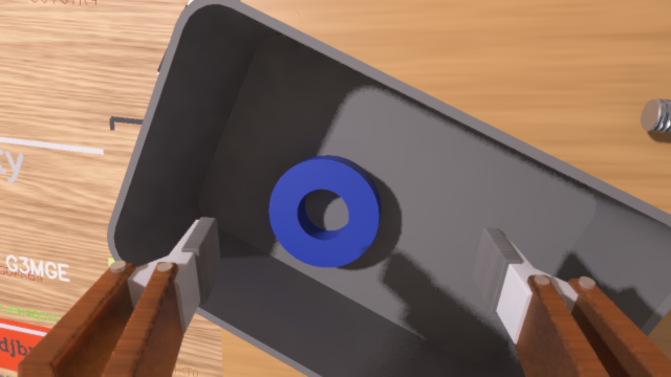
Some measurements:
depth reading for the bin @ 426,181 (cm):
25
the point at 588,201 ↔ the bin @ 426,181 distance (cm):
9
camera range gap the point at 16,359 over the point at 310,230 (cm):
9
